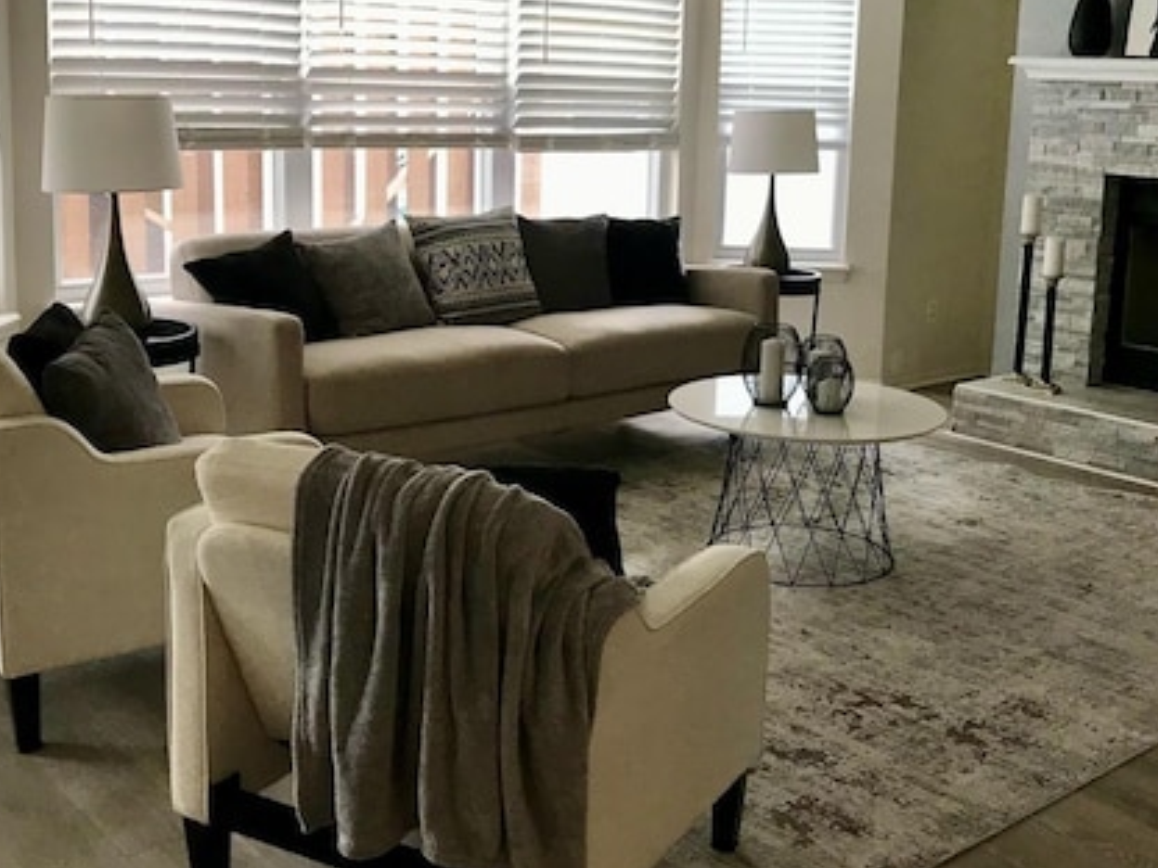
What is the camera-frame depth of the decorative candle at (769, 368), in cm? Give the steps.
Opposite edges: (770, 336), (770, 408)
Real size parallel to the image plane ≈ 21.7 cm
Size in the image = 408 - 336 = 72 px
Focal length ≈ 1440 px
Distance = focal length × real size / size in the image = 1440 × 21.7 / 72 = 434.0 cm
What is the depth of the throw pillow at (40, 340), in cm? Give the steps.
Opposite edges: (68, 305), (19, 370)
Real size parallel to the image plane ≈ 18.9 cm
Size in the image = √((68 - 19)² + (370 - 305)²) = 81 px
Distance = focal length × real size / size in the image = 1440 × 18.9 / 81 = 336.0 cm
